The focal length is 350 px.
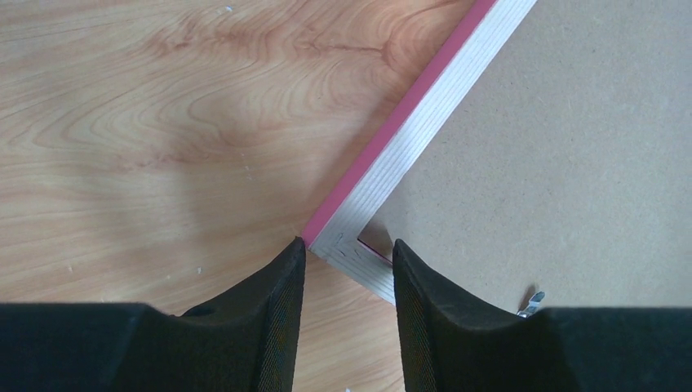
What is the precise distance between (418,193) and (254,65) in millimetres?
86

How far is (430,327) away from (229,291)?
0.167 feet

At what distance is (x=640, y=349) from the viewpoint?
32mm

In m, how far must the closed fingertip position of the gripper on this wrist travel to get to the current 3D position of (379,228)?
0.016

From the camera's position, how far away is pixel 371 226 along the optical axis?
0.513 feet

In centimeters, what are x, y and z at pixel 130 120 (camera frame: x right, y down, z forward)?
(-7.9, -2.8, 12.5)

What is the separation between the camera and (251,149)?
0.139 metres

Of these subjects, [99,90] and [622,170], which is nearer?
[99,90]

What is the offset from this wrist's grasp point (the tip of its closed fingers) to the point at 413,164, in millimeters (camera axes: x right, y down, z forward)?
(27, -34, 5)

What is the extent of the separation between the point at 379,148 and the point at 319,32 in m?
0.051

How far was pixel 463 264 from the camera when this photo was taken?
17.6cm

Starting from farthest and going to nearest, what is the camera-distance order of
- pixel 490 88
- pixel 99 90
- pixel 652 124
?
pixel 652 124 > pixel 490 88 > pixel 99 90

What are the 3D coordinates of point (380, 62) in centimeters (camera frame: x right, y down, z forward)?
(1.2, -5.7, 14.7)

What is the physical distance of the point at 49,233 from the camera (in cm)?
12.5

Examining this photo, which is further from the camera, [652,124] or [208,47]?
[652,124]

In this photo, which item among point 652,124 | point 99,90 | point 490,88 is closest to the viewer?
point 99,90

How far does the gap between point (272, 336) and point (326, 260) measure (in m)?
0.068

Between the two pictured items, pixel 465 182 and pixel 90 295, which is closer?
pixel 90 295

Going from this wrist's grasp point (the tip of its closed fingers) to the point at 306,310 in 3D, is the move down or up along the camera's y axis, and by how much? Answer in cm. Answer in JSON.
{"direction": "down", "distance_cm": 3.3}

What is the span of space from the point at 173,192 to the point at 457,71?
12.2 cm

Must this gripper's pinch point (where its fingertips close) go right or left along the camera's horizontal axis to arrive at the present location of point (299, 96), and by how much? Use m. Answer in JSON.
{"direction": "left", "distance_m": 0.020}

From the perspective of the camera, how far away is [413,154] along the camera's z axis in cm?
14.5

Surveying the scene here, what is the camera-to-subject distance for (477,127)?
16.0 centimetres

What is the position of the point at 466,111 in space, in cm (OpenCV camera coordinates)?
(5.1, -3.9, 15.6)

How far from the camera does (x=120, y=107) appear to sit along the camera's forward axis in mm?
123

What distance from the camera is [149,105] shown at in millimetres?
126

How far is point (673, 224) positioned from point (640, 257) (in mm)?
30
